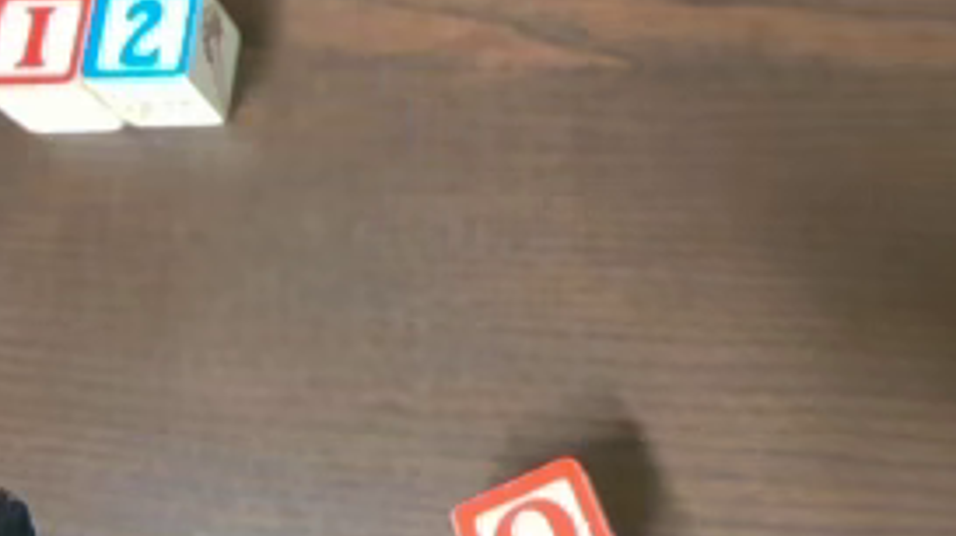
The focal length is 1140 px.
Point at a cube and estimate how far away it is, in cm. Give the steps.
Location: (162, 33)
Endpoints: (89, 52), (236, 52)
Apparent span = 236 − 89 = 147 px
Actual span ≈ 3.8 cm
Depth = focal length × actual span ÷ apparent span = 1140 × 3.8 ÷ 147 = 29.5 cm
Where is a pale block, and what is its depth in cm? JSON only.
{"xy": [33, 85], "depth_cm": 29.6}
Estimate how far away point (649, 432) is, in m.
0.278
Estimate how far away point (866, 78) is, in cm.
30.8
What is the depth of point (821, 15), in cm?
31.6
